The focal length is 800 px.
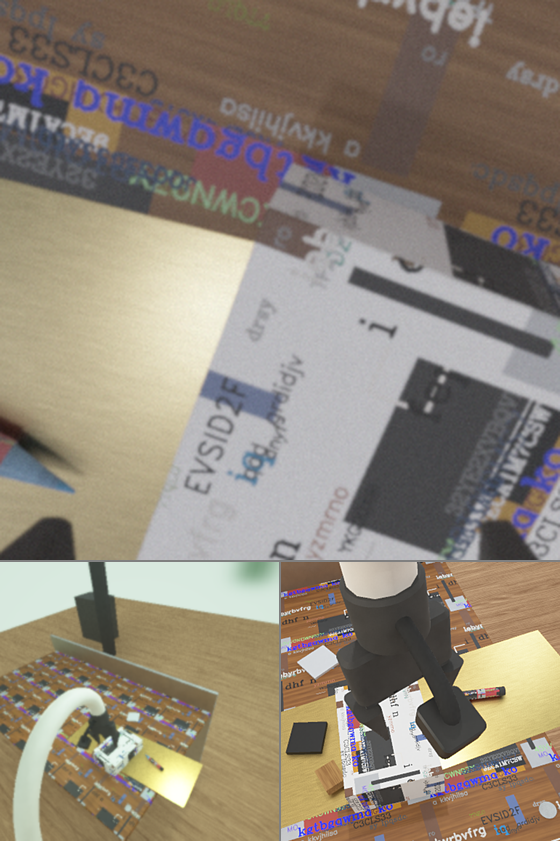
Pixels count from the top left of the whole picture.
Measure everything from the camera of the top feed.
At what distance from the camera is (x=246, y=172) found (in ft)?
1.06

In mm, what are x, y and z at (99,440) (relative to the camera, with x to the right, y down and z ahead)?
(-80, 72, 377)

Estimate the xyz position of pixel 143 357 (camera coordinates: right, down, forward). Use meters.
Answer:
(-0.059, 0.033, 0.359)

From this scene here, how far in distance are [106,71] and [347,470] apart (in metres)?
0.18

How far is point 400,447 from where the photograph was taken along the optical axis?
0.28 meters

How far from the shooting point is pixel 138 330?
35.5 cm

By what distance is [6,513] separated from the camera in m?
0.40

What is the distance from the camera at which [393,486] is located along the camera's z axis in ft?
0.94

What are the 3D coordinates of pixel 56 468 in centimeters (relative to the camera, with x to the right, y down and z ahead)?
(-10.1, 8.6, 38.5)

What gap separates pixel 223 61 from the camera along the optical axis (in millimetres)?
309

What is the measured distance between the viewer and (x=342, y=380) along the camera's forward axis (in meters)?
0.28

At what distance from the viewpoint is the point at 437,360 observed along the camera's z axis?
26.8 cm

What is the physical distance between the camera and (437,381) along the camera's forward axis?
0.890ft

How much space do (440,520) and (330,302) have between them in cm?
9.3
